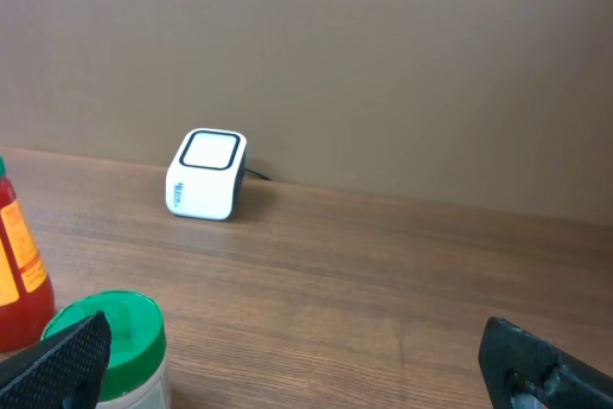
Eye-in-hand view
**Question:** Working left-to-right across the frame, which of the bottle at [2, 291] and the jar at [134, 385] gets handled last, the jar at [134, 385] or the bottle at [2, 291]?
1: the jar 2: the bottle
**Answer:** 1

**Question:** After rotating the frame by 180°, which direction from the jar at [134, 385], left or right, would you look to find the bottle at [2, 291]?
1: right 2: left
**Answer:** 1

